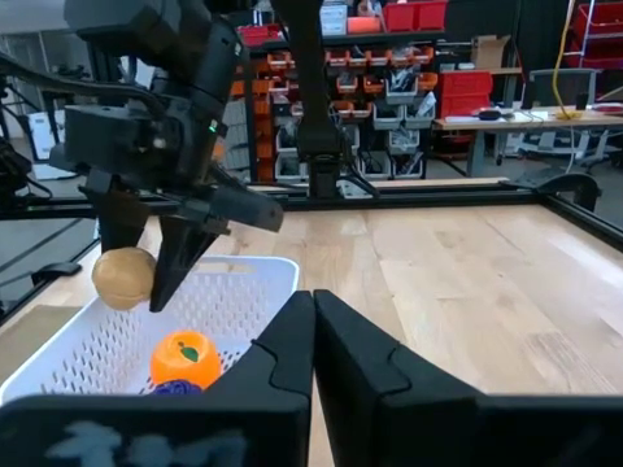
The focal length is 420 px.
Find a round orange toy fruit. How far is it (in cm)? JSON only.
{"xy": [184, 356], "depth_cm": 30.2}
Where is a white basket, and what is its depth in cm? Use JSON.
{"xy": [92, 358], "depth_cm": 29.9}
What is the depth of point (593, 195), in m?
0.68
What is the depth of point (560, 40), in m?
3.32
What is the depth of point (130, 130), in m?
0.24
